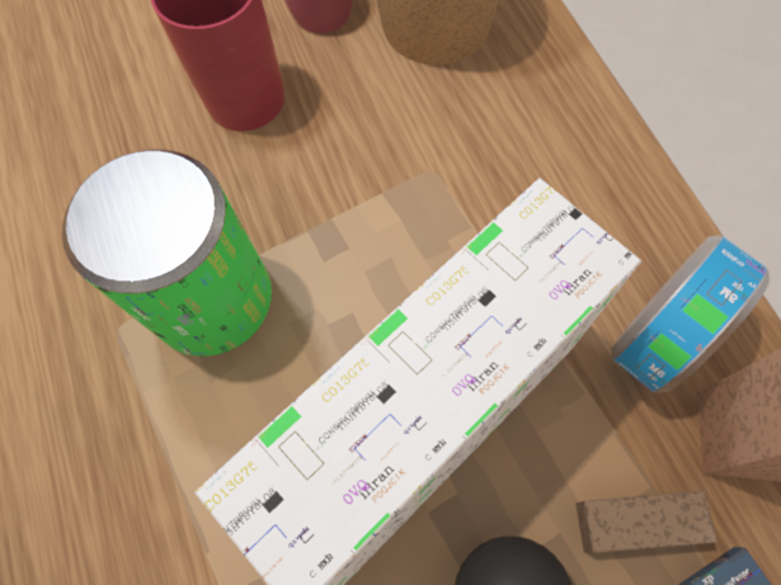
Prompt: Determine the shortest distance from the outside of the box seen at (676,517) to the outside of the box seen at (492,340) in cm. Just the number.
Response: 5.7

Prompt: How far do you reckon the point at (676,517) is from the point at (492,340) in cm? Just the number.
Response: 16.1

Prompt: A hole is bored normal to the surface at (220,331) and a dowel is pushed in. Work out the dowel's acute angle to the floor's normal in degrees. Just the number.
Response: 90

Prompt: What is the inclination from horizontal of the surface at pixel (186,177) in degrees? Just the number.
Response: 0

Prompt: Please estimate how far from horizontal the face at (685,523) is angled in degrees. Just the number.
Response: 0

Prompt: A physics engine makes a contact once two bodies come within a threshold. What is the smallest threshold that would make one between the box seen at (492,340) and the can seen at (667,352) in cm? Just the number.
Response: 1.6

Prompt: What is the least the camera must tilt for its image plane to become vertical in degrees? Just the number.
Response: 69

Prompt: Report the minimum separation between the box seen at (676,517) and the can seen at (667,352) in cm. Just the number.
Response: 5.1

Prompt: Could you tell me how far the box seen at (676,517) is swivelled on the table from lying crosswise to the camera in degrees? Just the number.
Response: 4

